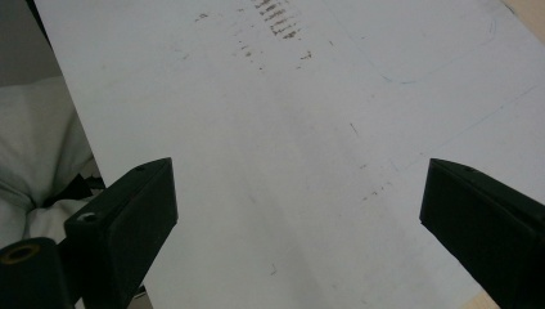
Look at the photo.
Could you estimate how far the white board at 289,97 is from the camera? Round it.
Approx. 29 centimetres.
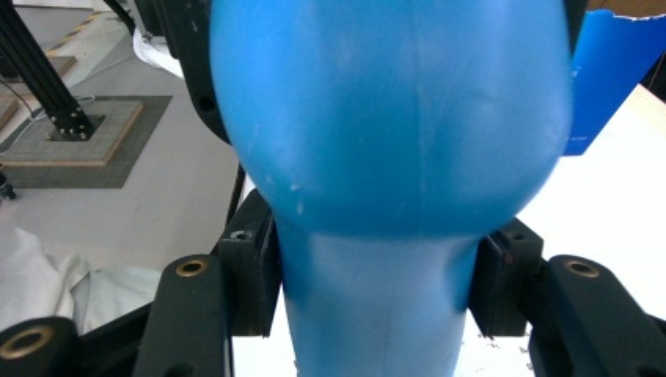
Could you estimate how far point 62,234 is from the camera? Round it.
Approx. 115 centimetres.
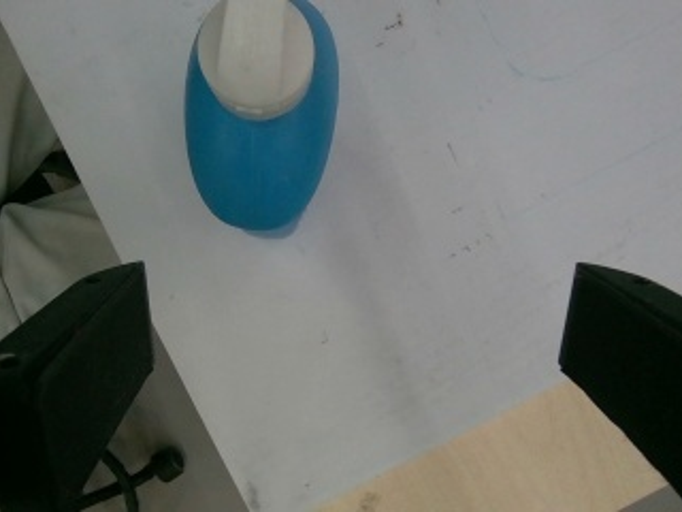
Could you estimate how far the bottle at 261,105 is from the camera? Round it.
Approx. 13 centimetres.
